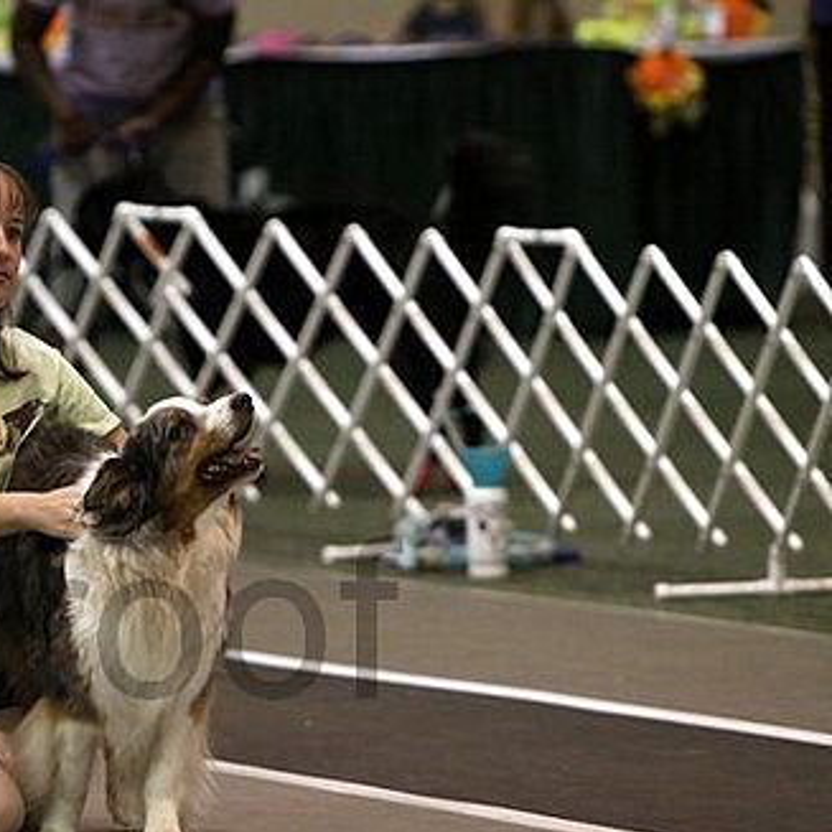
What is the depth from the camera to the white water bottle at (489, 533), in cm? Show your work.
Opposite edges: (484, 487), (488, 580)
True span across the view ≈ 22.3 cm
Span in the image = √((488 − 484)² + (580 − 487)²) = 93 px
Focal length ≈ 6570 px
Distance = focal length × true span / span in the image = 6570 × 22.3 / 93 = 1575.4 cm
